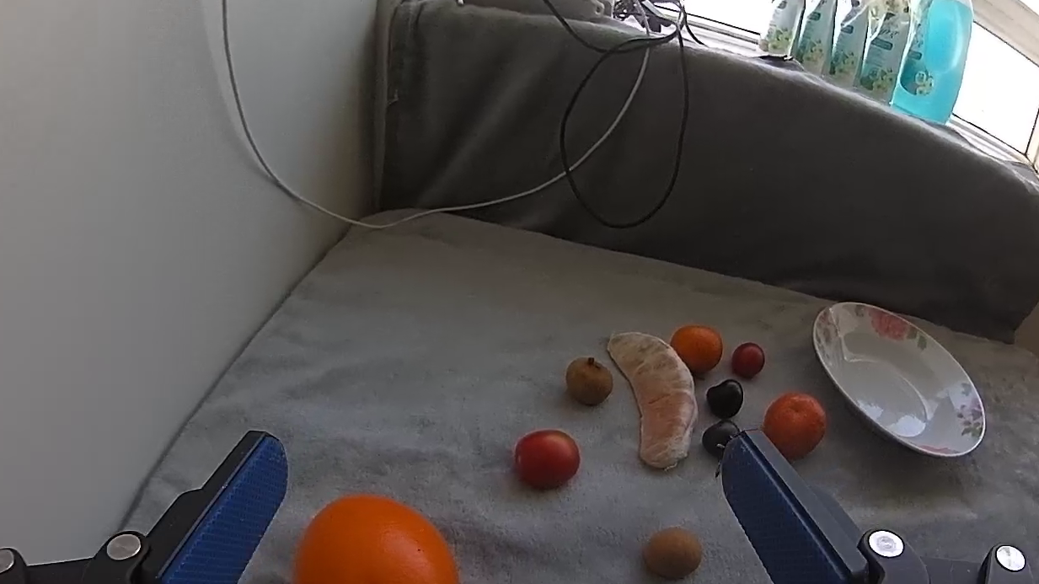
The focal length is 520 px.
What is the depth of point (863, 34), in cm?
64.3
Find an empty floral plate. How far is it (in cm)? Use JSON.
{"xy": [938, 390], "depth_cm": 32.4}
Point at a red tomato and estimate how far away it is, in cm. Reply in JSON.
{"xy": [546, 458], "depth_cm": 25.1}
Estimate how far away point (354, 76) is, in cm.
40.4
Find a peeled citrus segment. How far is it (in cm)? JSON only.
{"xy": [656, 400], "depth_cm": 31.0}
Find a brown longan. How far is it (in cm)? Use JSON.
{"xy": [672, 552], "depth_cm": 21.2}
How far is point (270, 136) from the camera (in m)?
0.306
